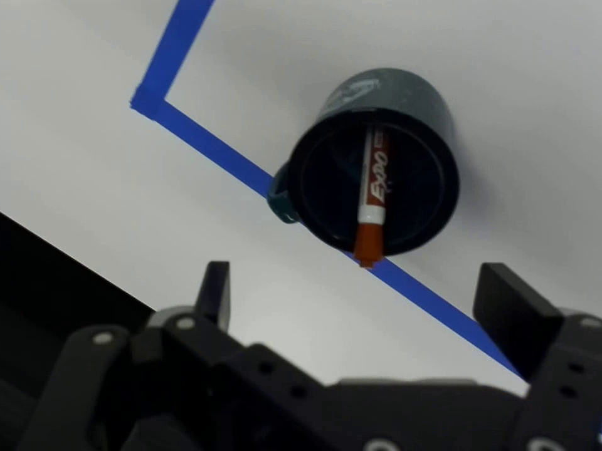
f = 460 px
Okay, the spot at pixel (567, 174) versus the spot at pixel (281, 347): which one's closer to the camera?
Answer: the spot at pixel (567, 174)
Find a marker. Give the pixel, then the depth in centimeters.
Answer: (375, 188), 30 cm
